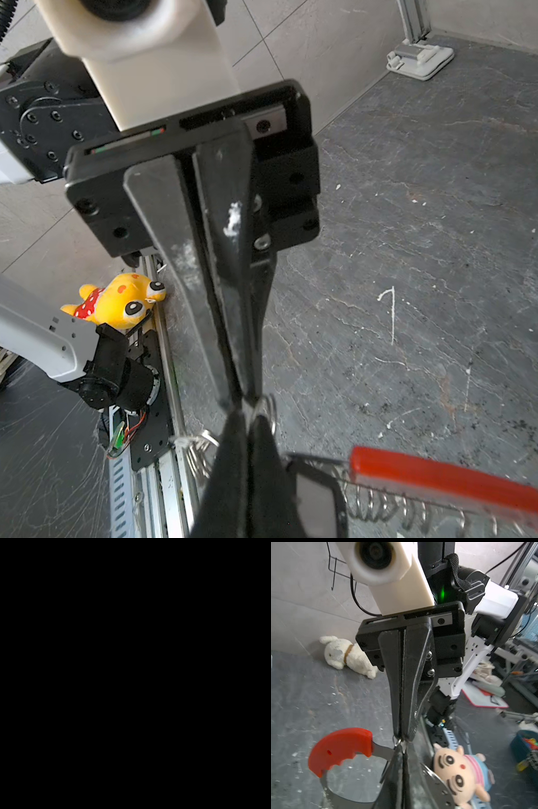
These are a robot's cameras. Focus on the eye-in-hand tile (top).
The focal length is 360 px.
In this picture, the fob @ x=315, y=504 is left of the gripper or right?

right

